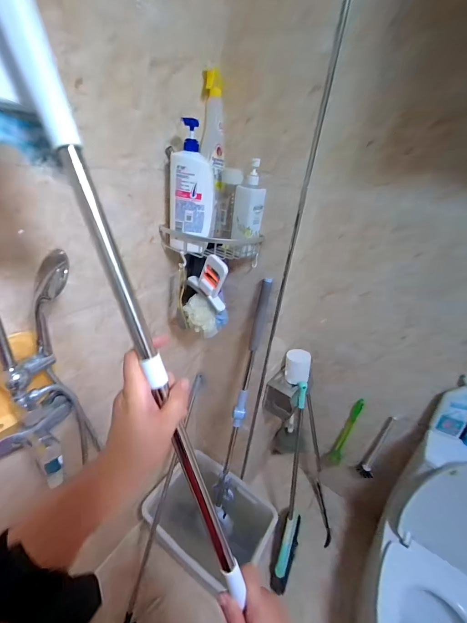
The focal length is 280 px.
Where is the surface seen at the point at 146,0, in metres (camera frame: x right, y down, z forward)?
(-0.148, -0.531, 0.481)

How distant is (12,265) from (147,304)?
328mm

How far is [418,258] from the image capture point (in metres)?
0.812

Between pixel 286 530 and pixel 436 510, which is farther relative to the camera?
pixel 286 530

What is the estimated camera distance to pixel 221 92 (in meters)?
0.664

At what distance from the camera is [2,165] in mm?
430

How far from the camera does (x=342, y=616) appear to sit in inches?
35.74

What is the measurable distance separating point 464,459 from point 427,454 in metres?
0.097

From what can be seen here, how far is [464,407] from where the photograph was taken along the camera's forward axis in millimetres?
712

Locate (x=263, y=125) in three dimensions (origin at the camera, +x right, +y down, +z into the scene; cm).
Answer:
(7.1, -43.5, 65.8)

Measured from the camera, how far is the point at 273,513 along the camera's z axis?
1020 mm

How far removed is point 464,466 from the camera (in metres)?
0.776

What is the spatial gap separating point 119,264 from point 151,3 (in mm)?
537

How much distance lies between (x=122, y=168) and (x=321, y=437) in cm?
115.0

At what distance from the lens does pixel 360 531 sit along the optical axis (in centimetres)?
105.4

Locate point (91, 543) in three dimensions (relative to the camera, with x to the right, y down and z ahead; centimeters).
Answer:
(-51.9, 84.8, 102.6)

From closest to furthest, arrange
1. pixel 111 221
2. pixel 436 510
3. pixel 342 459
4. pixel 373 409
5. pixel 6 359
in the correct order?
1. pixel 6 359
2. pixel 111 221
3. pixel 436 510
4. pixel 342 459
5. pixel 373 409

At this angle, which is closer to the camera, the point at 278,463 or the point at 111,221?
the point at 111,221

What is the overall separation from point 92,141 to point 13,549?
1.951 feet

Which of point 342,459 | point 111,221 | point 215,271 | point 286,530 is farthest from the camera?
point 342,459

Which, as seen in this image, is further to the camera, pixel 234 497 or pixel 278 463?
pixel 278 463

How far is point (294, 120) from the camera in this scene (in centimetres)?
61.2

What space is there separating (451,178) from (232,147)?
0.581m
